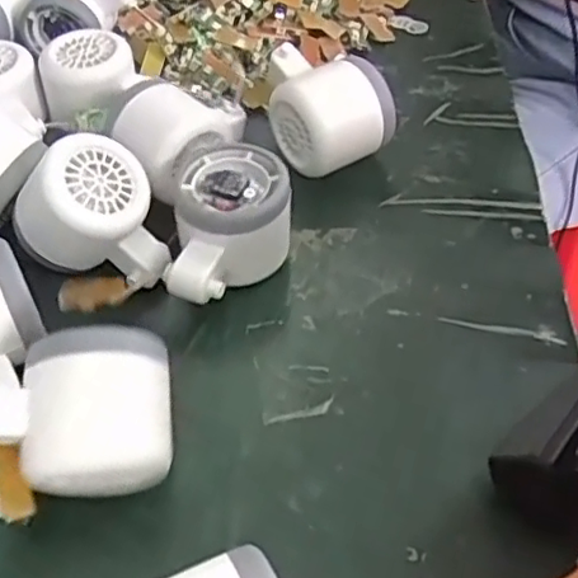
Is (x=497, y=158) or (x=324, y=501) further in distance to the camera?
(x=497, y=158)

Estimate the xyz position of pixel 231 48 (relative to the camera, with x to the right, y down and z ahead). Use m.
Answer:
(-0.040, -0.168, 0.505)

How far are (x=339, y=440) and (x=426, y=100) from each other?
258 millimetres

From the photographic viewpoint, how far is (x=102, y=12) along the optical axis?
0.495 m

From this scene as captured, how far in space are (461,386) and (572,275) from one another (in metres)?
0.899

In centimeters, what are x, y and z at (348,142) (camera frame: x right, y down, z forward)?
(3.3, -8.2, 41.4)

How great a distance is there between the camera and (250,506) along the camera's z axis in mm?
315

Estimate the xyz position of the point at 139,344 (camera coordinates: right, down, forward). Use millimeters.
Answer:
(-60, 22, 295)

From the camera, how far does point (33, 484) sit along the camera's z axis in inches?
11.33

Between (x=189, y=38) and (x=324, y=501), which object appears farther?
(x=189, y=38)

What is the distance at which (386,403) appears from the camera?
13.66 inches

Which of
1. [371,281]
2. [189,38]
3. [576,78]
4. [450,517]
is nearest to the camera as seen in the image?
[450,517]

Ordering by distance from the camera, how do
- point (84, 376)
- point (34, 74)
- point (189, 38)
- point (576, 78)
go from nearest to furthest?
1. point (84, 376)
2. point (34, 74)
3. point (189, 38)
4. point (576, 78)

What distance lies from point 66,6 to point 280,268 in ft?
0.802

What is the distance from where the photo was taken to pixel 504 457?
0.984 ft

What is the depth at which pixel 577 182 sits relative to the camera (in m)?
0.741

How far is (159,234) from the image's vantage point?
385 millimetres

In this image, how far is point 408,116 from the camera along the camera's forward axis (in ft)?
1.591

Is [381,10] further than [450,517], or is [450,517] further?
[381,10]

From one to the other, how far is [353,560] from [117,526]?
0.096m

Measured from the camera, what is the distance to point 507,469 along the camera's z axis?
0.301 metres

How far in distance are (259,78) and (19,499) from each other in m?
0.312

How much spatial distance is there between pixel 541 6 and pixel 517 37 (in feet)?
0.119
